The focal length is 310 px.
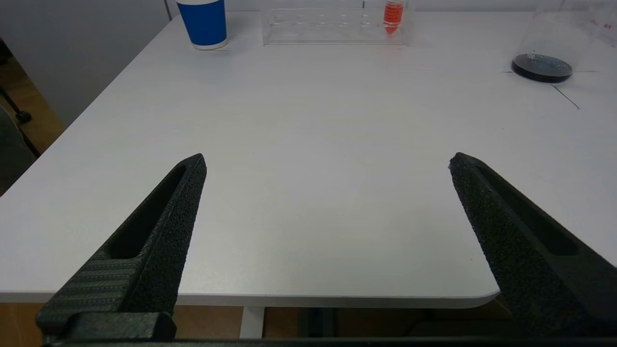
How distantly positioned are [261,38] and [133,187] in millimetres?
372

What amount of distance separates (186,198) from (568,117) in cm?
44.1

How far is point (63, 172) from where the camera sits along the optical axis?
0.993 ft

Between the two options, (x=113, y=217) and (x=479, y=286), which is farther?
(x=113, y=217)

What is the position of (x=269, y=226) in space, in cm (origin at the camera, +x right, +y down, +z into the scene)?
(-2.9, 4.5, 25.4)

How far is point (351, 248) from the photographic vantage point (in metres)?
0.239

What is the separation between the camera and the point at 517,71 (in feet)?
1.451

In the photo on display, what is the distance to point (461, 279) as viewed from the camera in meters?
0.219

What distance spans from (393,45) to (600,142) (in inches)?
12.32

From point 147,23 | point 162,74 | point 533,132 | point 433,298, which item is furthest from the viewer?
point 147,23

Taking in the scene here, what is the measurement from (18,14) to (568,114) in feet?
3.408

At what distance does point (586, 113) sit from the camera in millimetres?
369

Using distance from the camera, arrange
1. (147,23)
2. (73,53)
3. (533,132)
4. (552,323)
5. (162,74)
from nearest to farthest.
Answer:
(552,323) < (533,132) < (162,74) < (147,23) < (73,53)

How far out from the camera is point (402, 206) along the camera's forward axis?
268 millimetres

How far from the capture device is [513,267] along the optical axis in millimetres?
82

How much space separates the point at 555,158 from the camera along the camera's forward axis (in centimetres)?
31.0

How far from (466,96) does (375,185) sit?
8.44 inches

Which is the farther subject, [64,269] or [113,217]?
[113,217]

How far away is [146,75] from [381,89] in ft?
1.111

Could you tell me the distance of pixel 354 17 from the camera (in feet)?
1.963

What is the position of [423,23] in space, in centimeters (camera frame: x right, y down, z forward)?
(22.9, -28.6, 59.7)

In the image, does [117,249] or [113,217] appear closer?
[117,249]

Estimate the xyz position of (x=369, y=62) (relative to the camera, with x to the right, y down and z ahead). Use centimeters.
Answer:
(9.8, -16.7, 47.5)
